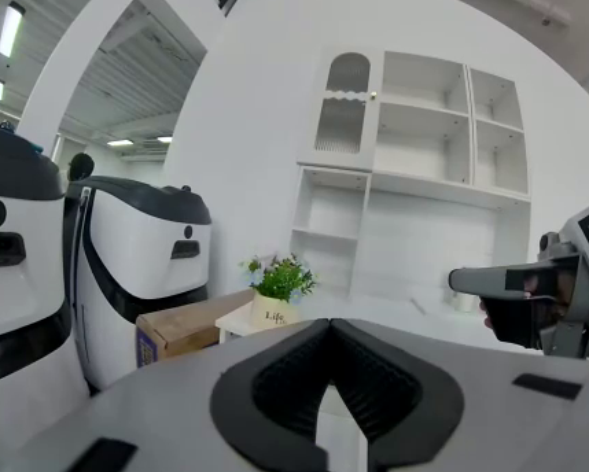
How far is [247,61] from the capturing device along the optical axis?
120.9 centimetres

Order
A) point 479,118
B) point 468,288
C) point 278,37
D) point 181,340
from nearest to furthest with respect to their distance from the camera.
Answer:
point 468,288 → point 181,340 → point 479,118 → point 278,37

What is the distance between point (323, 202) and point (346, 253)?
0.277m

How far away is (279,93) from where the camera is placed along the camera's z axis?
1.094 metres

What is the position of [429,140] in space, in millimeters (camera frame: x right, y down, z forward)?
(670, -484, 842)

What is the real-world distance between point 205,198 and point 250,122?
1.725 ft

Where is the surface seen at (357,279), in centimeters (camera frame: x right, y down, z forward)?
(29.6, 21.1, 94.9)

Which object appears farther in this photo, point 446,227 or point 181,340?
point 446,227

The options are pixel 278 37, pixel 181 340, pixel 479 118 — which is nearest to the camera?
pixel 181 340

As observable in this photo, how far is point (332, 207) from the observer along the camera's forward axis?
99.6 centimetres

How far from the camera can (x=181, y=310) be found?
0.632 metres

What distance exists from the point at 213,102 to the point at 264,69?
418 millimetres

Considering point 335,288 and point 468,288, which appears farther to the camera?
point 335,288

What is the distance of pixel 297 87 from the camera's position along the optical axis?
1.056m

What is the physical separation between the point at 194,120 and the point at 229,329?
4.775 ft

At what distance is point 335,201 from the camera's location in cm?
99.2

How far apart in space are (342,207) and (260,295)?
0.651 meters

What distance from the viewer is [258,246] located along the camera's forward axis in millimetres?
1081

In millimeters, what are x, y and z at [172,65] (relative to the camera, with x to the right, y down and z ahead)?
(-1496, -1905, 1824)

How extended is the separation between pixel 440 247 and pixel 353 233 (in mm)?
425

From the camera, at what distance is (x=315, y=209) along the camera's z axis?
40.32 inches

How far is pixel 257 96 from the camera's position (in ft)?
3.760

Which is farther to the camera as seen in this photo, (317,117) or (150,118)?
(150,118)
